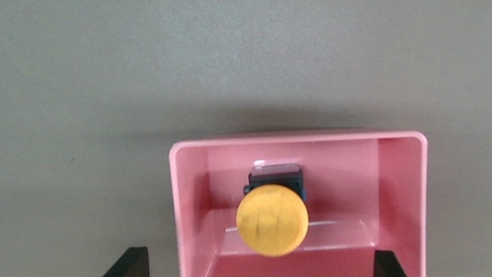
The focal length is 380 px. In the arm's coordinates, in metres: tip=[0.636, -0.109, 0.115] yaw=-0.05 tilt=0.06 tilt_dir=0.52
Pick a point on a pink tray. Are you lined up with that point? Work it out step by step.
Pink tray: at (365, 177)
Spot straight below the gripper: (265, 226)
Gap right in the picture ≈ 0.075 m
Gap up in the picture ≈ 0.006 m
Picture right, in the arm's axes = (cos(yaw), sin(yaw)) = (cos(-0.05), sin(-0.05)) = (0.999, -0.050)
Picture up, in the arm's axes = (-sin(yaw), cos(yaw)) = (0.050, 0.999)
Move = gap right * picture right + gap up * picture up = 0.075 * (0.999, -0.050) + 0.006 * (0.050, 0.999) = (0.075, 0.002) m
New position = tip + move = (0.636, -0.109) + (0.075, 0.002) = (0.711, -0.107) m
Distance to move = sqrt(0.075^2 + 0.002^2) = 0.075 m
Lined up (within 0.02 m)? 0.075 >= 0.02, so no
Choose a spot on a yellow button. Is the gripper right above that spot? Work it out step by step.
Yellow button: at (273, 220)
Spot straight below the gripper: (265, 226)
Gap right in the picture ≈ 0.004 m
Gap up in the picture ≈ 0.003 m
Picture right, in the arm's axes = (cos(yaw), sin(yaw)) = (cos(-0.05), sin(-0.05)) = (0.999, -0.050)
Picture up, in the arm's axes = (-sin(yaw), cos(yaw)) = (0.050, 0.999)
Move = gap right * picture right + gap up * picture up = 0.004 * (0.999, -0.050) + 0.003 * (0.050, 0.999) = (0.004, 0.003) m
New position = tip + move = (0.636, -0.109) + (0.004, 0.003) = (0.640, -0.106) m
Distance to move = sqrt(0.004^2 + 0.003^2) = 0.005 m
Lined up (within 0.02 m)? 0.005 < 0.02, so yes
